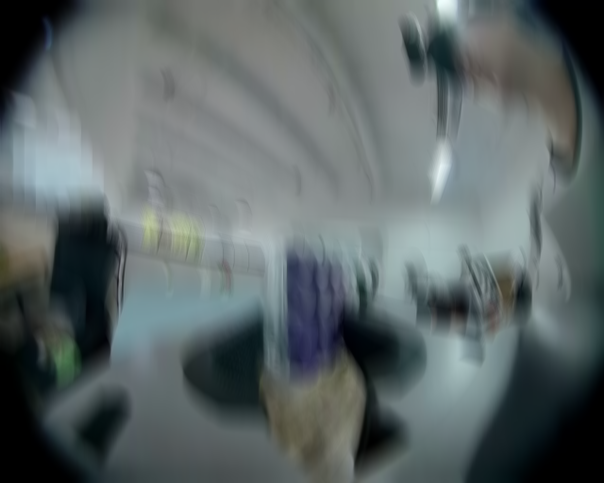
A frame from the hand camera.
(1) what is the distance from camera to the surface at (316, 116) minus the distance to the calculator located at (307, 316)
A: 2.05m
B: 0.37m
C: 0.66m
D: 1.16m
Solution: A
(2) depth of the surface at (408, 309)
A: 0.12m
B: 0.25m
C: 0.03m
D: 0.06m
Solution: A
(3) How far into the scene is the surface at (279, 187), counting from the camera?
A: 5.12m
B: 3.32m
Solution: A
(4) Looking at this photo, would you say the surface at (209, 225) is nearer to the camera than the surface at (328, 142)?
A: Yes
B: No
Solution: B
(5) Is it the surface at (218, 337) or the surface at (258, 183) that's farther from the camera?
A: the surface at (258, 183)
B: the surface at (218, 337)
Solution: A
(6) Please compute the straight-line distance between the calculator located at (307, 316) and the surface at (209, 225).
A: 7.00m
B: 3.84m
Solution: A
